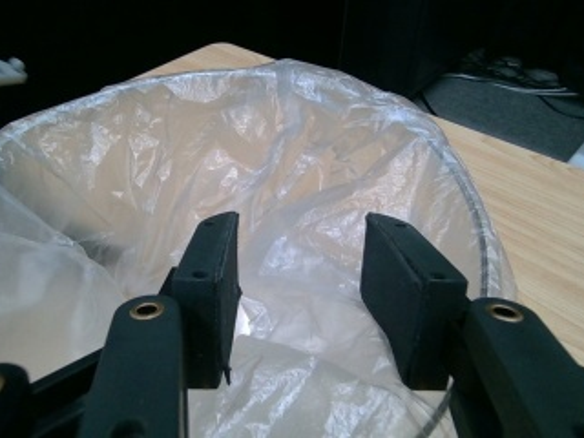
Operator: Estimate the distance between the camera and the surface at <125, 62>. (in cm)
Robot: 103.9 cm.
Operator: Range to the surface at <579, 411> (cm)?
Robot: 4.8 cm.
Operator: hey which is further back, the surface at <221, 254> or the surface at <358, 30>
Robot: The surface at <358, 30>.
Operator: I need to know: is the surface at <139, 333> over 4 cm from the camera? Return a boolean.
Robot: True
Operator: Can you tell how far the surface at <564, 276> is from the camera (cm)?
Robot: 28.2 cm.
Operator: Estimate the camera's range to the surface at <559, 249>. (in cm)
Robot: 29.9 cm.
